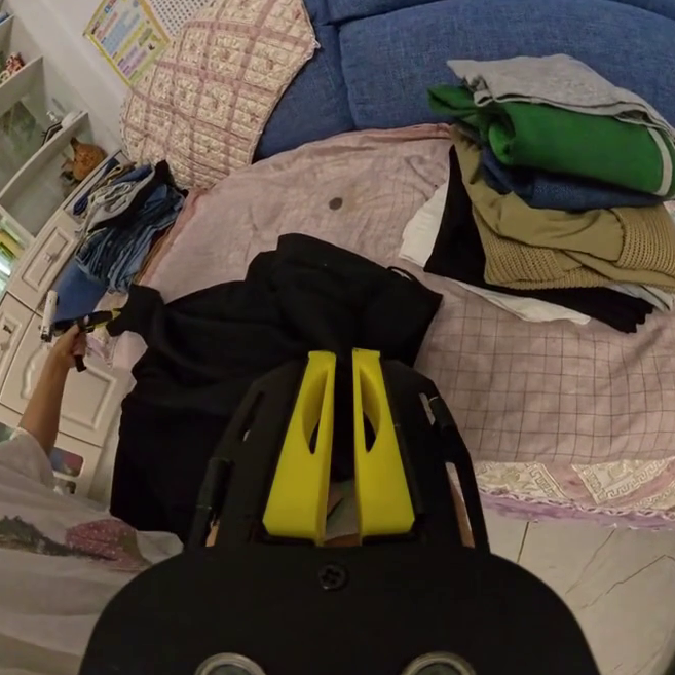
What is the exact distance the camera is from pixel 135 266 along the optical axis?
1.104 m

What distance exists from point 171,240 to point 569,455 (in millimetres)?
1402

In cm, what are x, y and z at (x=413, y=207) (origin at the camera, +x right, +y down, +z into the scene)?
(15.2, -26.9, 54.8)

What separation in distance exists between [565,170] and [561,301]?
0.580 ft

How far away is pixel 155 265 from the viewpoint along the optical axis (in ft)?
3.484

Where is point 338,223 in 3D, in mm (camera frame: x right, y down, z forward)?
(0, -259, 630)

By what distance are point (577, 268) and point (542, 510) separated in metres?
0.357

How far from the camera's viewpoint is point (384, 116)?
69.1 centimetres

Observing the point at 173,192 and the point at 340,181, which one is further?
the point at 173,192

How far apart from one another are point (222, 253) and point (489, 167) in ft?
2.371

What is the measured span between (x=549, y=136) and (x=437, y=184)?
0.391 m

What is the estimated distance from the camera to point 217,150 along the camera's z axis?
3.186 feet

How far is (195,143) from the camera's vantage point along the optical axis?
97.6cm

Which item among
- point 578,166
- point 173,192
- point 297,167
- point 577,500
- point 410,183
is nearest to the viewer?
point 578,166

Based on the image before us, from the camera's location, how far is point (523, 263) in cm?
29.6

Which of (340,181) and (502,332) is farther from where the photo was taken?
(340,181)

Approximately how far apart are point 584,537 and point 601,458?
2.696ft

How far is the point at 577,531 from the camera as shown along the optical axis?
0.608m

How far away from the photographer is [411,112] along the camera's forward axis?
64.2cm

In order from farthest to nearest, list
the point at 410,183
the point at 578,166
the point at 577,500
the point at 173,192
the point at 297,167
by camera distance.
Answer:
the point at 173,192
the point at 297,167
the point at 410,183
the point at 577,500
the point at 578,166

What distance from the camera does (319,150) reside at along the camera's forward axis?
0.834 m

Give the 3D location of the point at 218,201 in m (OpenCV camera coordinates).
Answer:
(-0.475, -0.541, 1.035)
